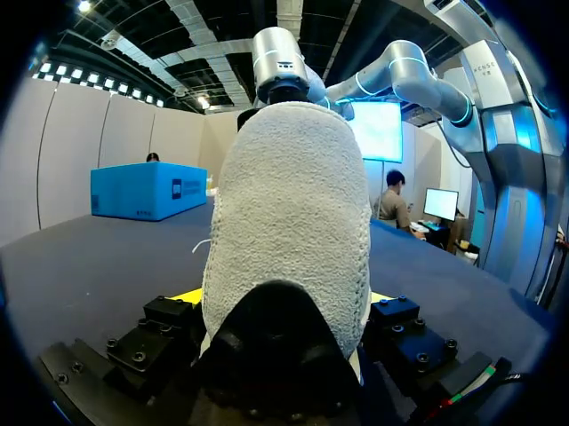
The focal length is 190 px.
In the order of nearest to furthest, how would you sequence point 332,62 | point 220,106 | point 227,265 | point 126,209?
point 227,265 < point 126,209 < point 332,62 < point 220,106

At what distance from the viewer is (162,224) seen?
0.358m

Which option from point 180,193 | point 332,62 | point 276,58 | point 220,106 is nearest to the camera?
point 276,58

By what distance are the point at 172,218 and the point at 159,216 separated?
0.040 m

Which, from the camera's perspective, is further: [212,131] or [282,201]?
[212,131]

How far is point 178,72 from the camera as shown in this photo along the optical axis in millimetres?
3144

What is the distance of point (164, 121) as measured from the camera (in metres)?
1.940

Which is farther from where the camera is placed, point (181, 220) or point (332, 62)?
point (332, 62)

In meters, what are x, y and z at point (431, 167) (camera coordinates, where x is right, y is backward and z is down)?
(2.245, -2.103, -0.759)

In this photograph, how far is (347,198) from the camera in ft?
0.218

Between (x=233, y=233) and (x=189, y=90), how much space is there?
6.024m

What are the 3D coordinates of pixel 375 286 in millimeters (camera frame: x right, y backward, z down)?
(102, -178, 75)

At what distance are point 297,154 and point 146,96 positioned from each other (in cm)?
593.1

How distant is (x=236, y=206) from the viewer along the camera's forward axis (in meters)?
0.068

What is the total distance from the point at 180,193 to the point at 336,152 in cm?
52.1

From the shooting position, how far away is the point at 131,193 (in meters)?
0.353

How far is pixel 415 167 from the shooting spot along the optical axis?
2.048 metres

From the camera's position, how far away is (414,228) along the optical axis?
1737mm

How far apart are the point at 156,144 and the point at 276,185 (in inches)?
105.78

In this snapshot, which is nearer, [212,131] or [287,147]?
[287,147]

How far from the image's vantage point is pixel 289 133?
7.1 centimetres

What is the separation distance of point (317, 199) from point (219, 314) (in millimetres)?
54

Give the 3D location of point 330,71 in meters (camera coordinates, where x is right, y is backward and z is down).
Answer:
(1.199, -3.572, -3.693)
